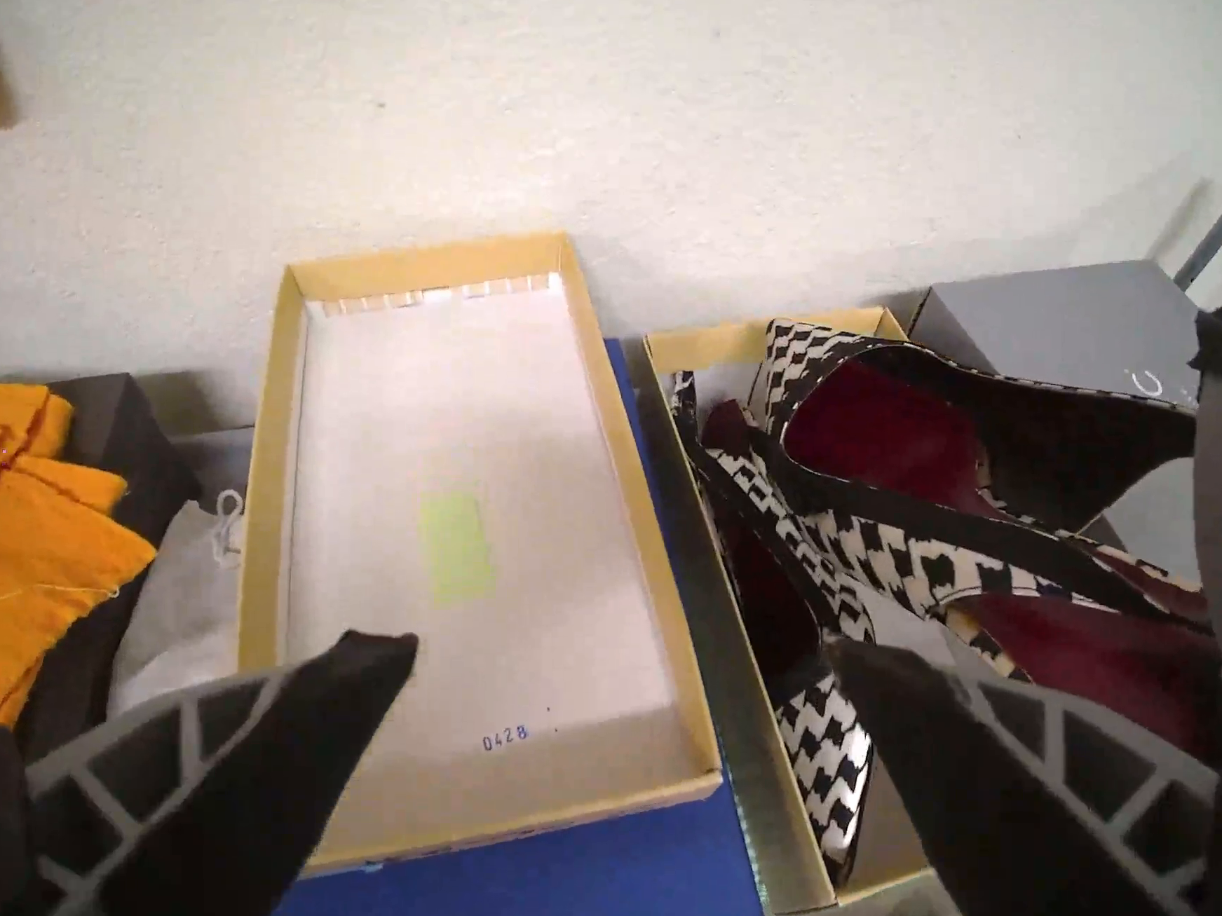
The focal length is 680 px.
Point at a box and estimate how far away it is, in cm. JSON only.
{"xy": [446, 472], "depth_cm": 30.6}
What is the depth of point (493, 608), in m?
0.27
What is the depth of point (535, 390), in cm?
33.4
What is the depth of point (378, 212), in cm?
34.1
